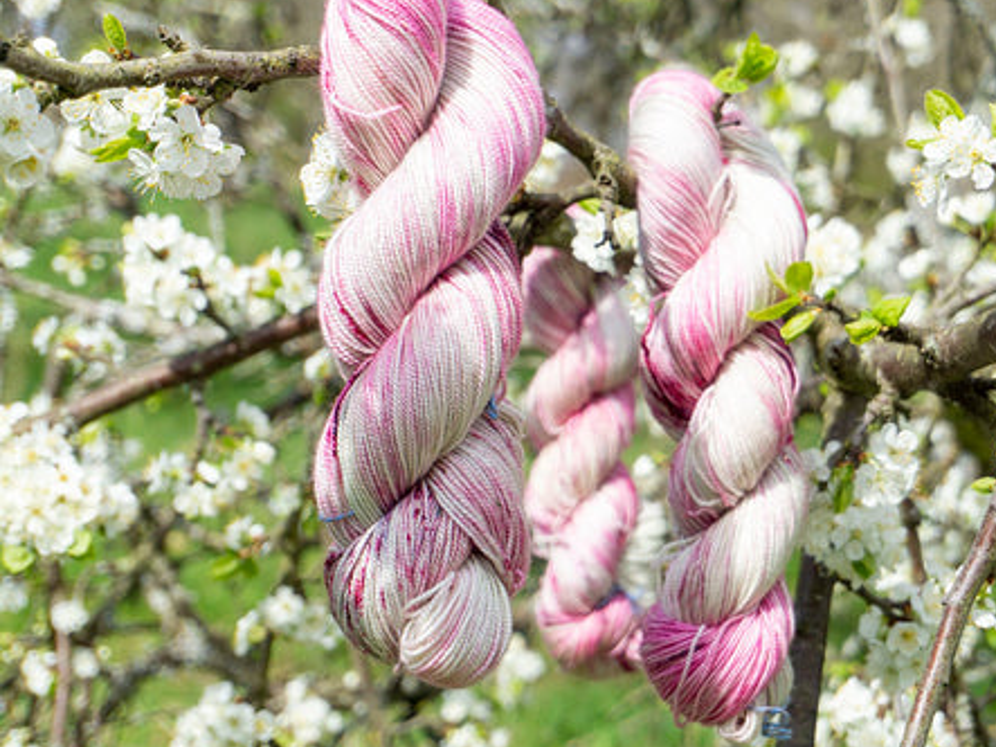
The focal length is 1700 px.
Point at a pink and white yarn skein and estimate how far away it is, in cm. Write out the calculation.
Position in the image: (720, 397)
Opposite edges: (702, 77), (734, 734)
Span in pixels = √((734 - 702)² + (734 - 77)²) = 658 px
Actual span ≈ 26.0 cm
Depth = focal length × actual span / span in pixels = 1700 × 26.0 / 658 = 67.2 cm
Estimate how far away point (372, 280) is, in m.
0.61
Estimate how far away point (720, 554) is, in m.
0.66
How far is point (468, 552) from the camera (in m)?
0.62
